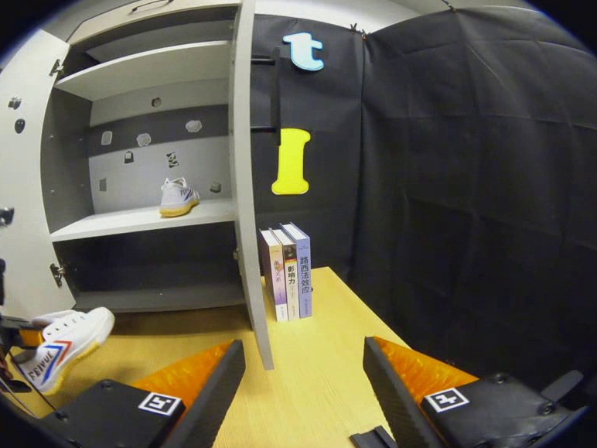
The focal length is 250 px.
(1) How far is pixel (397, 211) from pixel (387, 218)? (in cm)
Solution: 7.1 centimetres
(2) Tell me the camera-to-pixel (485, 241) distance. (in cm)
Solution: 62.7 centimetres
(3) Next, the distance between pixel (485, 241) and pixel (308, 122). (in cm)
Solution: 85.7 centimetres
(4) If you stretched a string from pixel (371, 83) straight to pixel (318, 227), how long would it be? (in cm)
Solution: 84.2 centimetres
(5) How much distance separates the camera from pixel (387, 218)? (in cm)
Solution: 103.1 centimetres
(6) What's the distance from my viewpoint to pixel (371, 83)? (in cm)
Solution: 96.7 centimetres
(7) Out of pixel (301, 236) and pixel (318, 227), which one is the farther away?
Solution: pixel (318, 227)
